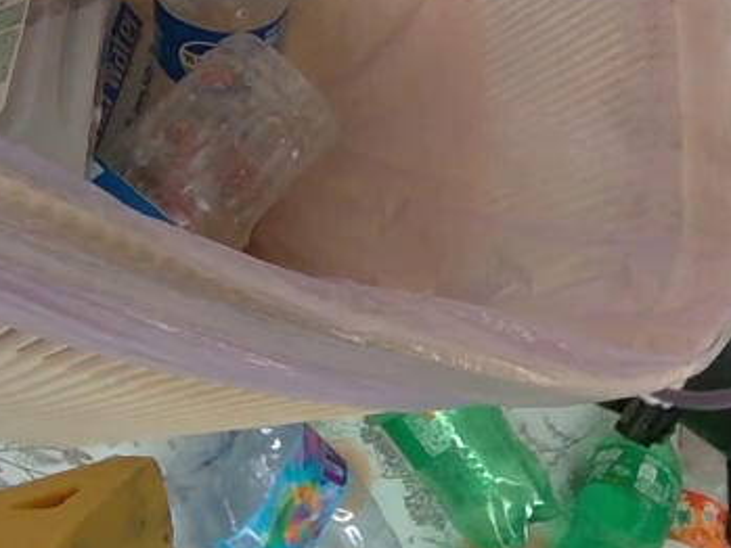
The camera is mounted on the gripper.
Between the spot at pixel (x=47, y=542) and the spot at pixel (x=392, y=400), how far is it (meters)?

0.09 meters.

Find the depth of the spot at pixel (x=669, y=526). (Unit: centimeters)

53 centimeters.

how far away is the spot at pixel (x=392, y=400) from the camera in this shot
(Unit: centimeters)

16 centimeters.

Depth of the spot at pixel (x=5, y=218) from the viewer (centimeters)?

10 centimeters.

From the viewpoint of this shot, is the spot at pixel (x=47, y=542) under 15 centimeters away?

Yes.

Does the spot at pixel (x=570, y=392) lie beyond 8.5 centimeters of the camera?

Yes.

